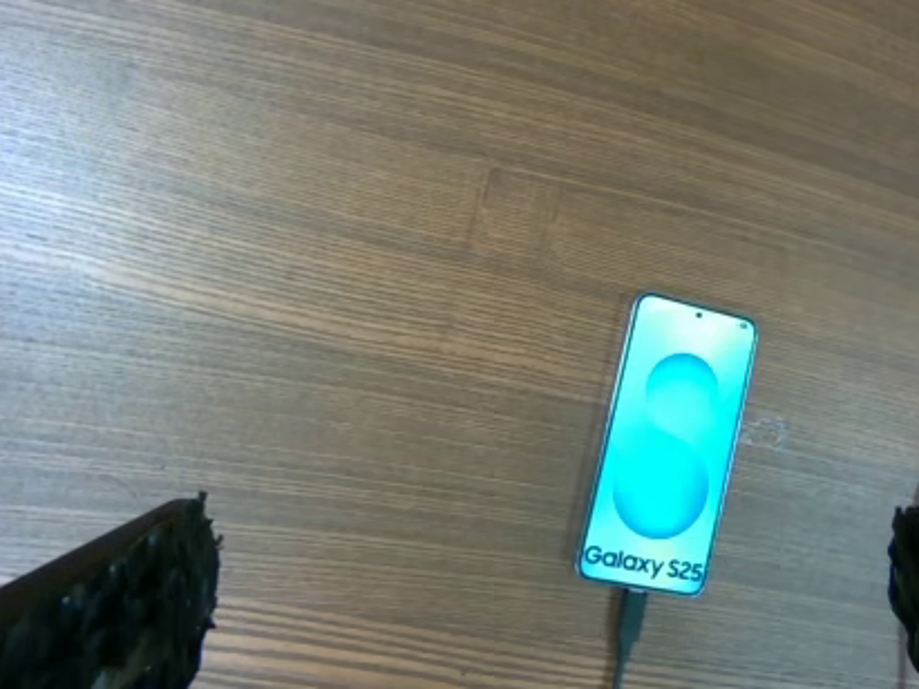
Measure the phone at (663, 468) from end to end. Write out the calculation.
Real size ≈ 14.5 cm
Edge pixels: (638, 587), (699, 307)
Apparent size = √((699 − 638)² + (587 − 307)²) = 287 px
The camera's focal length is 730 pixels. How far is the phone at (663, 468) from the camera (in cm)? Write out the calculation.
Distance from the camera = focal length × real size ÷ apparent size = 730 × 14.5 ÷ 287 = 36.9 cm
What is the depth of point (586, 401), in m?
0.369
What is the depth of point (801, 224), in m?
0.406
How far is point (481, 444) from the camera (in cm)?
35.4
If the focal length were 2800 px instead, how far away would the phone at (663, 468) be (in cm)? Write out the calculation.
Distance from the camera = focal length × real size ÷ apparent size = 2800 × 14.5 ÷ 287 = 141.5 cm
